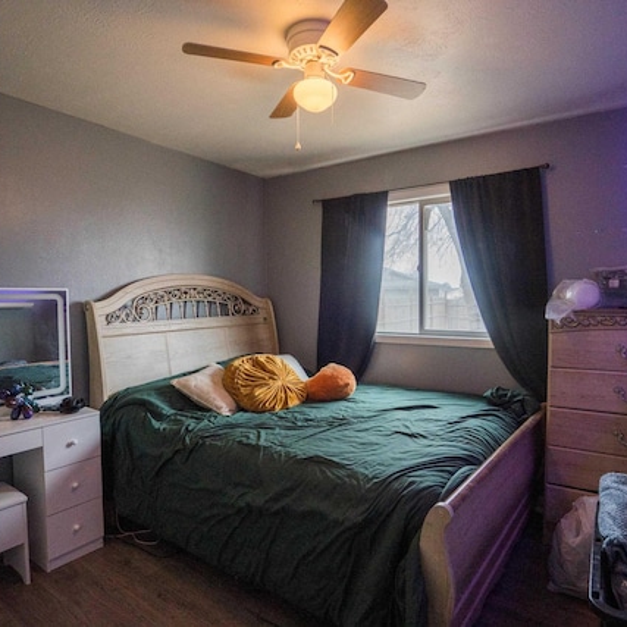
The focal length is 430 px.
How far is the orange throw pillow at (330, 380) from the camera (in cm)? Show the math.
Edges: (304, 383), (357, 383)
Physical size ≈ 35.3 cm
Apparent size = 357 − 304 = 53 px
Depth = focal length × physical size / apparent size = 430 × 35.3 / 53 = 286.4 cm
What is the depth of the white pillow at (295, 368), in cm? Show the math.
Edges: (281, 353), (306, 380)
Physical size ≈ 27.5 cm
Apparent size = √((306 − 281)² + (380 − 353)²) = 37 px
Depth = focal length × physical size / apparent size = 430 × 27.5 / 37 = 319.6 cm
